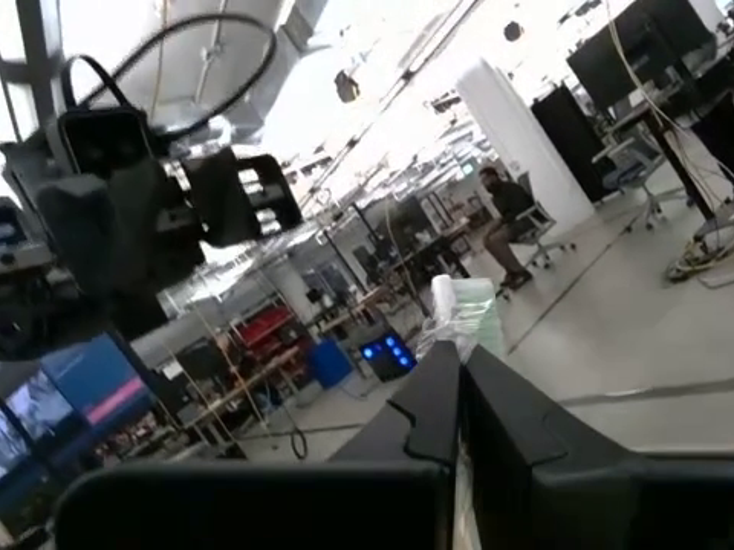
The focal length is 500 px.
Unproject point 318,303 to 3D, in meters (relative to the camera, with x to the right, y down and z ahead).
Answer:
(-0.530, 0.319, 5.666)

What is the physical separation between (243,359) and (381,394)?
1946 millimetres

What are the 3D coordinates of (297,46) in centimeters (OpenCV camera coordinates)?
(-55.9, -186.3, 409.3)

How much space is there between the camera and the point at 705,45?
2.59 metres

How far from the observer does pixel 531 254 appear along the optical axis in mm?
5579

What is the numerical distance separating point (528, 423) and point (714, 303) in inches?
114.56

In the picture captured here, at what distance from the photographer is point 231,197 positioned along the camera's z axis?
0.863 ft

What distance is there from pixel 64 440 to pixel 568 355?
8.780 ft

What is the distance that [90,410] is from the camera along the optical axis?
0.91 m

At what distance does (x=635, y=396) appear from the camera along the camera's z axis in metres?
2.11

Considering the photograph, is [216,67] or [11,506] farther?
[216,67]

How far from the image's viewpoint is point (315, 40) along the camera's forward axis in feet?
13.26

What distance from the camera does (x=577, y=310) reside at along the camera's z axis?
3538mm

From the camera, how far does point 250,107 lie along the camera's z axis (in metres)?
4.68

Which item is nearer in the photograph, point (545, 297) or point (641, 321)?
point (641, 321)

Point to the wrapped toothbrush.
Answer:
(462, 312)

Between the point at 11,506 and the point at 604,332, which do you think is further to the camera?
the point at 604,332

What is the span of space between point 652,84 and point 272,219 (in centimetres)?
325.5
